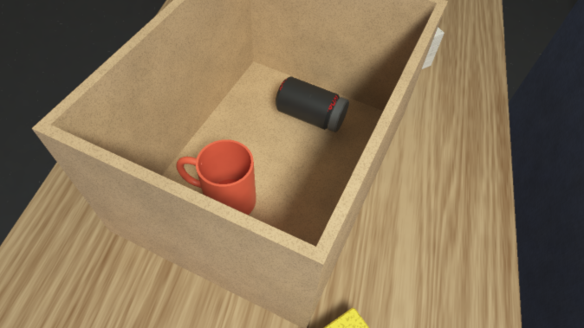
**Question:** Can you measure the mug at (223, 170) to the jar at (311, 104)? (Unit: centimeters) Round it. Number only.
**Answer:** 17

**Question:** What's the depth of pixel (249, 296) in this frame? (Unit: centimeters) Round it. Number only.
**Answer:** 51

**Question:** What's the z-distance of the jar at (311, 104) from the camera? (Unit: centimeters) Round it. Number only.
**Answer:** 66

